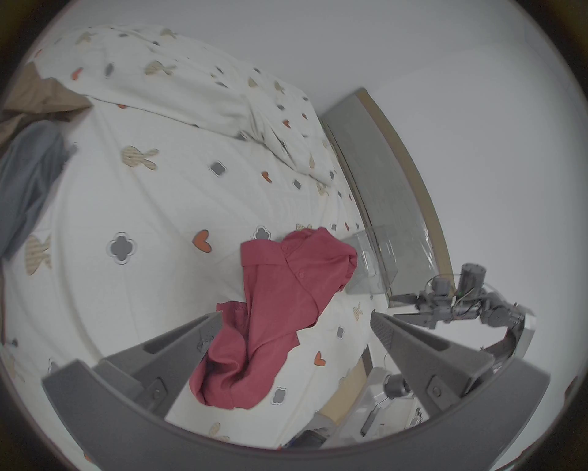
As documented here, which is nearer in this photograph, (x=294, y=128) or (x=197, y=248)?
(x=197, y=248)

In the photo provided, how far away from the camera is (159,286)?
19.4 cm

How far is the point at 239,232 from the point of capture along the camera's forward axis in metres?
0.331

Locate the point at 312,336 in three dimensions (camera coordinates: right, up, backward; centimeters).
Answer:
(5.0, -26.5, -37.5)

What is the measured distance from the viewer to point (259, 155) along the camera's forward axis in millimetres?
456

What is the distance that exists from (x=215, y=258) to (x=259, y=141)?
392 millimetres

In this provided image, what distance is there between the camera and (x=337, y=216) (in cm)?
67.4

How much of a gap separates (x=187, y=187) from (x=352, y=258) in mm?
443

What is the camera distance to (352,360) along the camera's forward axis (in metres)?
0.457

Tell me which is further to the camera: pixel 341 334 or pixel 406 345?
pixel 341 334

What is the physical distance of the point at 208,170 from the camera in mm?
319

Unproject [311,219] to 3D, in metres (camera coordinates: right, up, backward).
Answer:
(0.061, 0.058, -0.538)

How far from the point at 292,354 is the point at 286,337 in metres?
0.135

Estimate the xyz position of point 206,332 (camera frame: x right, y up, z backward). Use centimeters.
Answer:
(-4.9, -5.5, -7.5)

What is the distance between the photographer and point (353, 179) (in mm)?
981

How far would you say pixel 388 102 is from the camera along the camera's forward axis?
2.785ft

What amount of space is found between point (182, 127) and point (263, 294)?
43.2cm

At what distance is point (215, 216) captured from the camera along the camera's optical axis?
302 millimetres

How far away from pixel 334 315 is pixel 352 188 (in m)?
0.807

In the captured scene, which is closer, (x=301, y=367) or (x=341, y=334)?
(x=301, y=367)

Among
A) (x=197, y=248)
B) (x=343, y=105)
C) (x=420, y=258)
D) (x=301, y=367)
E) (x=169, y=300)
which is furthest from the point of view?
(x=343, y=105)

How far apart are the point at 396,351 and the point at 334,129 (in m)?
1.307

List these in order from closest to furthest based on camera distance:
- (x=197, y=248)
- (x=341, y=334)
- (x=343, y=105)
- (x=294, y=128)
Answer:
(x=197, y=248) < (x=341, y=334) < (x=294, y=128) < (x=343, y=105)
